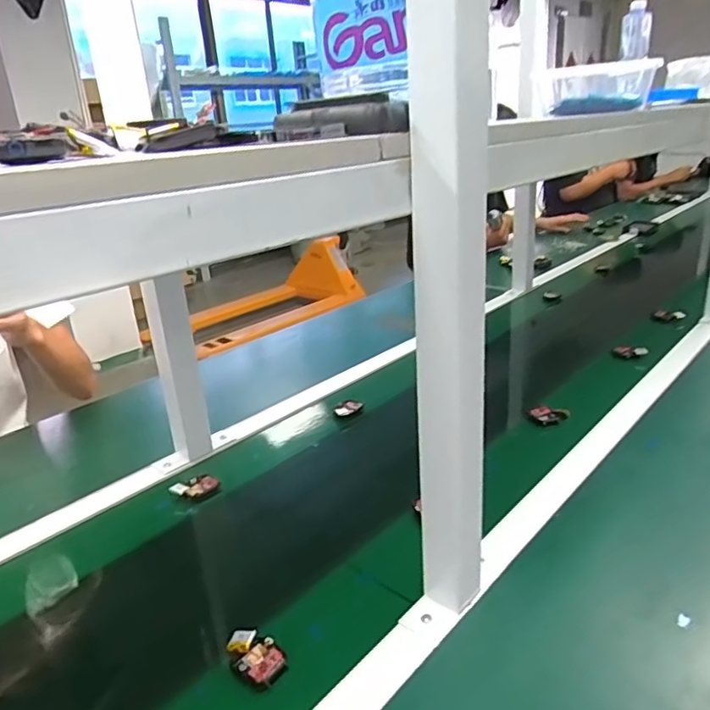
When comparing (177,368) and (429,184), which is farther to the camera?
(177,368)

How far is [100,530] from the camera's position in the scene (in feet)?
3.24

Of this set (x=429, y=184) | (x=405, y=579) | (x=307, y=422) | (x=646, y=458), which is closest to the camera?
(x=429, y=184)

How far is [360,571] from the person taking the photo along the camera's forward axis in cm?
58.0

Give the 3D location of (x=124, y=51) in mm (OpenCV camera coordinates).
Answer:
(-253, -334, 635)

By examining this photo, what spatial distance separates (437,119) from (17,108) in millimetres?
2338

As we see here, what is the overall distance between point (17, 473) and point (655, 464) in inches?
35.79

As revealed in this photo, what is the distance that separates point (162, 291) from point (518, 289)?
89.1cm

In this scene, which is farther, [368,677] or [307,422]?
[307,422]

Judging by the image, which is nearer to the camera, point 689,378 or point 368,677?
point 368,677

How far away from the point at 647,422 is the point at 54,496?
87.2cm

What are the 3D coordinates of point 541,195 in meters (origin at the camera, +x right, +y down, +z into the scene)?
(0.786, -0.672, 2.433)

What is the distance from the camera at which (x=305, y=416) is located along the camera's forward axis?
850 mm

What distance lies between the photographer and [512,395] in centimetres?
148.5

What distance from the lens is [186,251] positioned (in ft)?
0.97

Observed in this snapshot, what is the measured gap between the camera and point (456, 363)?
44.2cm

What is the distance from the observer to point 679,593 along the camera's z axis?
53.0 cm

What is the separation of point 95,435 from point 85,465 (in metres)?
0.06

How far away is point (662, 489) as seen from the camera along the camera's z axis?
680mm

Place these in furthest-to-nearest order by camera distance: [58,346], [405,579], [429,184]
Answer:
[58,346] > [405,579] > [429,184]

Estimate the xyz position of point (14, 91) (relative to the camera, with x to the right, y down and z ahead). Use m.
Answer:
(-1.256, -0.971, 2.133)

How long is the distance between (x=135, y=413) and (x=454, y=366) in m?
0.71

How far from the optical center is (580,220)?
185.8 centimetres
